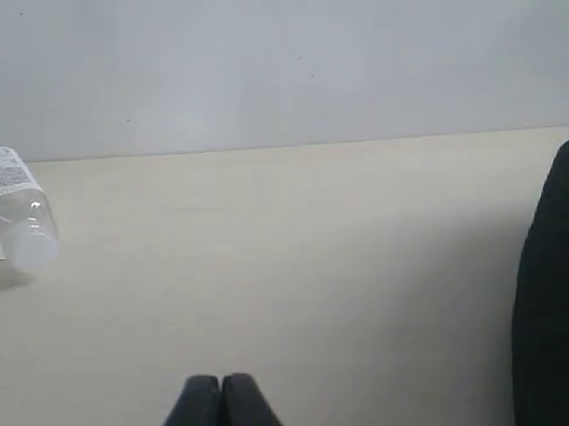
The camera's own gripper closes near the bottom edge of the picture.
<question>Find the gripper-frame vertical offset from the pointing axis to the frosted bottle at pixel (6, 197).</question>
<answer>down 3.7 cm</answer>
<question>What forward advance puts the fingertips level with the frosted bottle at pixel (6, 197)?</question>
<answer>33.0 cm</answer>
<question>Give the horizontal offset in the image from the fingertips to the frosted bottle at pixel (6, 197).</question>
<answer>left 15.6 cm</answer>
